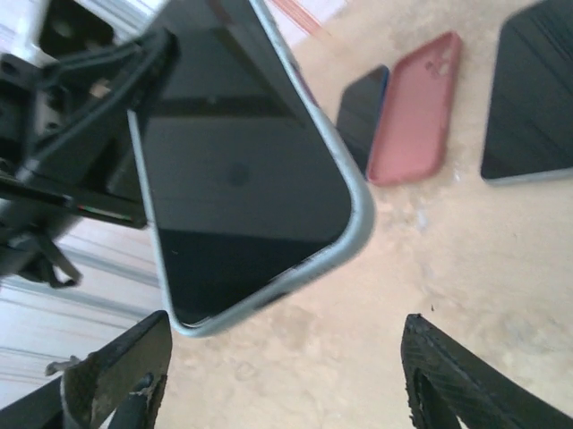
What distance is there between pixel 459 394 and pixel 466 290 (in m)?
0.18

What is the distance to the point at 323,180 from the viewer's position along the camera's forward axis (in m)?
0.09

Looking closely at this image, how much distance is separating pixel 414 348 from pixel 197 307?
0.06m

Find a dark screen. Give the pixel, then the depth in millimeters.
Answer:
(237, 170), 110 millimeters

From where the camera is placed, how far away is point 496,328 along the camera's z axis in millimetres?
206

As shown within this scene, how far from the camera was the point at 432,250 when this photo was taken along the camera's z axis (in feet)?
0.85

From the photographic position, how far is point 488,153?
0.25 m

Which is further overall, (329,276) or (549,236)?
(329,276)

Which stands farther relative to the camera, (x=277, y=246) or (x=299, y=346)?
(x=299, y=346)

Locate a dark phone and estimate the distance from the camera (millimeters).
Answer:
[361, 116], 392 millimeters

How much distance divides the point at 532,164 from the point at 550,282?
75mm

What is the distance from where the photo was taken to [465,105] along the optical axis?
0.29 m

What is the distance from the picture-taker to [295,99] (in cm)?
10.1

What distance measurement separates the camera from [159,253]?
122mm

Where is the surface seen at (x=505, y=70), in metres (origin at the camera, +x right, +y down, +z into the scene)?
(0.167, -0.108, 0.264)

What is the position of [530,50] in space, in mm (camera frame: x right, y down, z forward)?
(178, -117, 252)

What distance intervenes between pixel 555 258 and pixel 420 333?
0.16 m

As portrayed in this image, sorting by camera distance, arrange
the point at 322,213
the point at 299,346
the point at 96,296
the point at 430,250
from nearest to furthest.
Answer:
the point at 322,213
the point at 430,250
the point at 299,346
the point at 96,296

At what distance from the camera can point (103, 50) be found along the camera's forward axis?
0.547 ft
